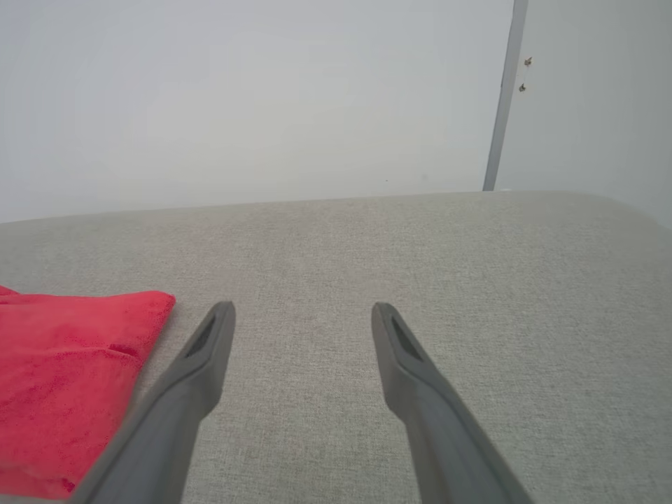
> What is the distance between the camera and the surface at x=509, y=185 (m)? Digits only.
0.651
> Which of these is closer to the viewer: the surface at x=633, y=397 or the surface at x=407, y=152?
surface at x=633, y=397
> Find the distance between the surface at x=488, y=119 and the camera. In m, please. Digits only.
0.567
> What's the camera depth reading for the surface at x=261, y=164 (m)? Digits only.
0.614
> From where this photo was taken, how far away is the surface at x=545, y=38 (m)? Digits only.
0.526
